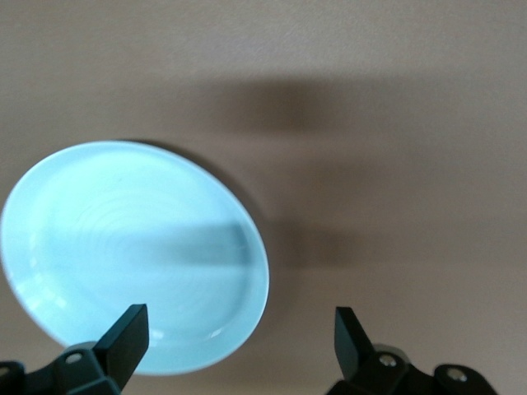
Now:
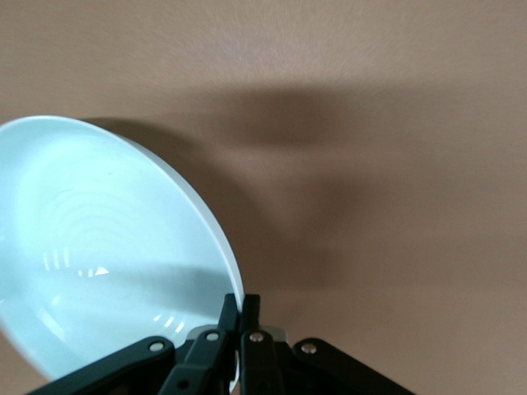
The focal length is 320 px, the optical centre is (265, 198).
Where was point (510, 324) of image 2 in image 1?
[495, 307]
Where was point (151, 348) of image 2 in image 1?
on the gripper
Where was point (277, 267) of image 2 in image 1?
[290, 255]
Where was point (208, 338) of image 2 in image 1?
on the gripper
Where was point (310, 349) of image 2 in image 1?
on the gripper
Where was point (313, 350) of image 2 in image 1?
on the gripper
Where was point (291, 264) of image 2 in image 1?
[302, 253]
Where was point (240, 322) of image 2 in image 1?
on the gripper
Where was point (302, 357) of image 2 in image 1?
on the gripper
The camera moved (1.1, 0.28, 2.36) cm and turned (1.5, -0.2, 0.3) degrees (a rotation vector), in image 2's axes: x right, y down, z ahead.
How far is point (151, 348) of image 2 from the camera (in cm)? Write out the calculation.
In image 1: it moves with the camera, so can't triangulate
Depth ≈ 10.9 cm
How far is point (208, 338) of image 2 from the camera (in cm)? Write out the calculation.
In image 1: it moves with the camera, so can't triangulate
Depth ≈ 11.6 cm
